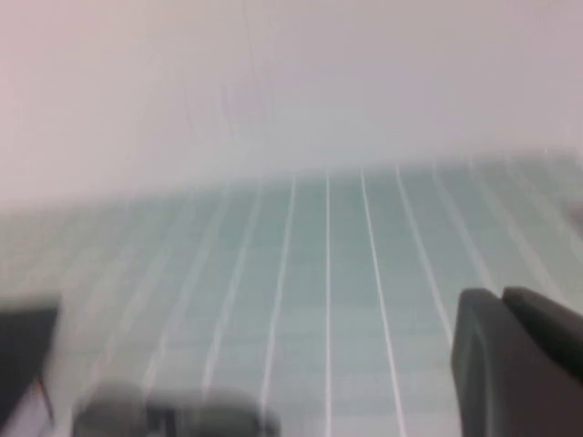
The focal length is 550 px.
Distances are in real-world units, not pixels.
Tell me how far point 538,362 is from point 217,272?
545 mm

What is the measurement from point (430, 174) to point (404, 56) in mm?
172

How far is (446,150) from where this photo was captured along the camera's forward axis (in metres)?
0.781

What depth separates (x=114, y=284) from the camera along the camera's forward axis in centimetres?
61.7

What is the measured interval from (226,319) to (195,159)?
331mm

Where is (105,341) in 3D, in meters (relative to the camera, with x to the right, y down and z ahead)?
(-0.173, 0.105, 0.523)

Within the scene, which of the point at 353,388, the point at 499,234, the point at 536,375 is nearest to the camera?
the point at 536,375

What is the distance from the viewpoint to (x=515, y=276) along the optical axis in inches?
20.78

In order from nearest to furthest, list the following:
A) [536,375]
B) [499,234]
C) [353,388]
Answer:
[536,375], [353,388], [499,234]

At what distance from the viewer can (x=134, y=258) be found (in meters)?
0.671

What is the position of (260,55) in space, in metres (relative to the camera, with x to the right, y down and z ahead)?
(-0.039, -0.230, 0.729)

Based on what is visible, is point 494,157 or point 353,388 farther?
point 494,157

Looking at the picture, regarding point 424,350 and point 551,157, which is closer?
point 424,350

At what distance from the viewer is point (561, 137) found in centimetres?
76.6

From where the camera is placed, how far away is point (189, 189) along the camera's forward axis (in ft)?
2.676

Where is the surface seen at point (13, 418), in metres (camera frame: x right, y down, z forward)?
(-0.189, 0.129, 0.381)

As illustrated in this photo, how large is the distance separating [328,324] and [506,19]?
464 millimetres

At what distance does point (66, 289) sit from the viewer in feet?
2.038

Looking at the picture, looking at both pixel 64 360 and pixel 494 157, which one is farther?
pixel 494 157

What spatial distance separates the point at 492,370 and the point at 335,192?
0.707m

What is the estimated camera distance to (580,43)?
2.329ft

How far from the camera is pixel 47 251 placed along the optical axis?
2.350 ft

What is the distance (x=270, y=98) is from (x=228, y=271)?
0.268 meters
